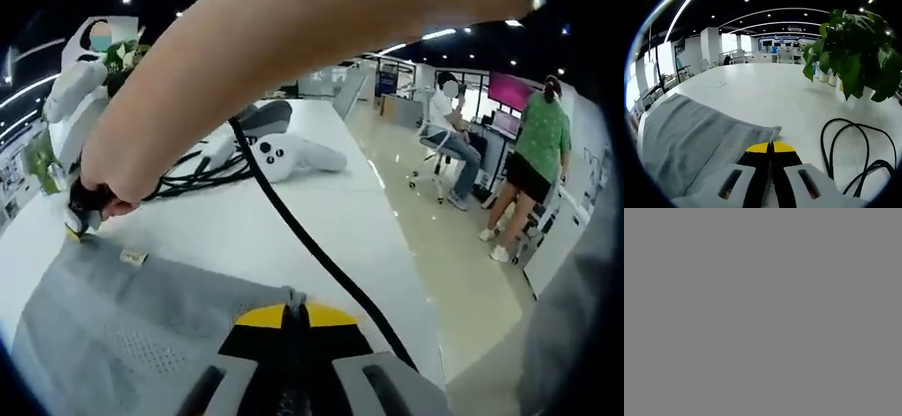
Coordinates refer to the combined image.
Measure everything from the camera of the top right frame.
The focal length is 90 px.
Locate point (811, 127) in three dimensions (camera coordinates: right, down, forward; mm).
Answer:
(94, 45, 156)

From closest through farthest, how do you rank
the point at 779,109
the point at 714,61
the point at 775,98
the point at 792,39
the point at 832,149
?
the point at 832,149 → the point at 779,109 → the point at 775,98 → the point at 714,61 → the point at 792,39

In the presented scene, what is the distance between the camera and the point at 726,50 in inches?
181.88

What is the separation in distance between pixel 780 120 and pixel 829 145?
0.352 ft

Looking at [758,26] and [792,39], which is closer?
[758,26]

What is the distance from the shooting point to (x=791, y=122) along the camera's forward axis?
0.571 ft

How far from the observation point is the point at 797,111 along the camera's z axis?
200 mm

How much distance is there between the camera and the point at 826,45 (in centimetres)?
15.4

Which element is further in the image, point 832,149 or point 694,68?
point 694,68

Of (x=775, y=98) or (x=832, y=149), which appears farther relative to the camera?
(x=775, y=98)

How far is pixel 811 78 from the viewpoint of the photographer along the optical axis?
0.267 metres

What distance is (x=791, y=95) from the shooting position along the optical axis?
0.866 ft

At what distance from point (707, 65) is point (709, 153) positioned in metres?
3.754

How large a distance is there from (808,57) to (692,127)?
0.398 meters

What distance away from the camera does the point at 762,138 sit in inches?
5.73

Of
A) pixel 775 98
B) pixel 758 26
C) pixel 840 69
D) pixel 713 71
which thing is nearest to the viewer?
pixel 840 69

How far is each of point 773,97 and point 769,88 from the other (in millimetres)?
61

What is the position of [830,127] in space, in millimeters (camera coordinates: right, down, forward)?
(135, 48, 146)

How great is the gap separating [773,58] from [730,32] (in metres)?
4.550

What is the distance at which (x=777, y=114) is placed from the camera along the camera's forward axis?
19.6 centimetres

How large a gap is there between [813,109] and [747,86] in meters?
0.247

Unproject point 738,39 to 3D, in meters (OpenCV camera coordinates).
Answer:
(-1.742, -4.468, 5.066)

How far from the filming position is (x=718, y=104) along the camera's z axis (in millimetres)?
253
